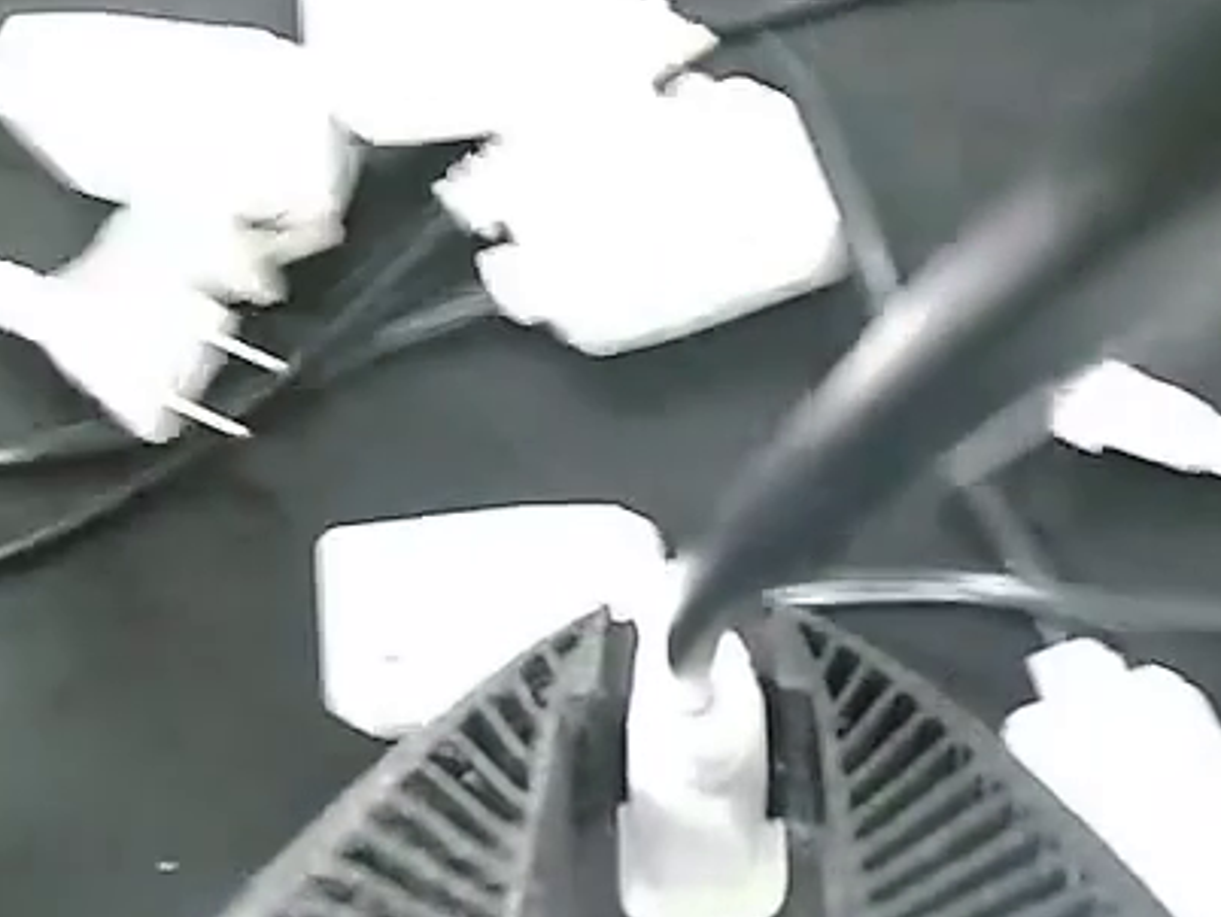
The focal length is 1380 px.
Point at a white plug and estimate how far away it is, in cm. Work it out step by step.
Pixel: (672, 214)
Edges: (480, 278), (815, 158)
Apparent span = sqrt((815 - 480)^2 + (278 - 158)^2) = 356 px
True span ≈ 6.2 cm
Depth = focal length * true span / apparent span = 1380 * 6.2 / 356 = 24.0 cm
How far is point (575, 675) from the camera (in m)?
0.120
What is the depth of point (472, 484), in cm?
23.4
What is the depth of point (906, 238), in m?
0.248
